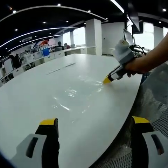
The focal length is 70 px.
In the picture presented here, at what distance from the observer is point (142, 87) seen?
0.271m

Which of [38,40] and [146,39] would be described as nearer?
[146,39]

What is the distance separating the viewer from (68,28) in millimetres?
5506

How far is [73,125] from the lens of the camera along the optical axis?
0.599 ft

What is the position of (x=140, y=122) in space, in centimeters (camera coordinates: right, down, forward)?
(7.2, 5.2, 6.6)

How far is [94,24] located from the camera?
3.553 m

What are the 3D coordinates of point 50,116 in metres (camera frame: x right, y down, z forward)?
(-0.117, 0.107, 0.214)

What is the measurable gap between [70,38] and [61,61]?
22.270ft

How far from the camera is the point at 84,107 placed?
0.238m

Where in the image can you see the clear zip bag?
(74,98)

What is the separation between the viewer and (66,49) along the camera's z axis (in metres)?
3.389

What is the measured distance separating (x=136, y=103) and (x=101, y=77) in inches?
9.17

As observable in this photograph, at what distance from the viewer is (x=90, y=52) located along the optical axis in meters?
4.404

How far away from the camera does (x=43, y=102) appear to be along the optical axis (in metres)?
0.275

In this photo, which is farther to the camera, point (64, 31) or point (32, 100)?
point (64, 31)

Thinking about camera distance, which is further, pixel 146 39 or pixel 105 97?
pixel 146 39

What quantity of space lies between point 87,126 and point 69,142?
0.065 m
